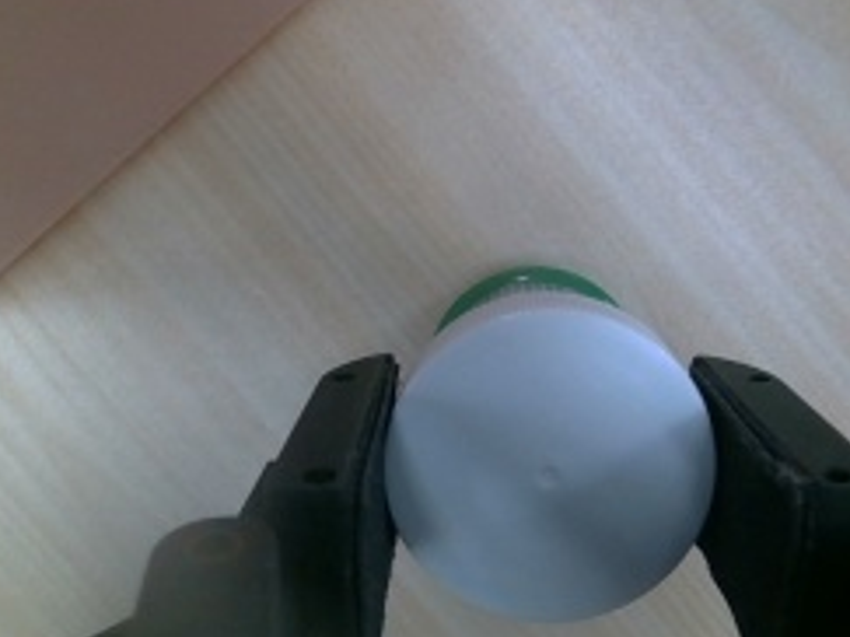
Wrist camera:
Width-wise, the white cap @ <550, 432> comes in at 3.7 cm.
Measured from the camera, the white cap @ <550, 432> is 8.5 cm away.
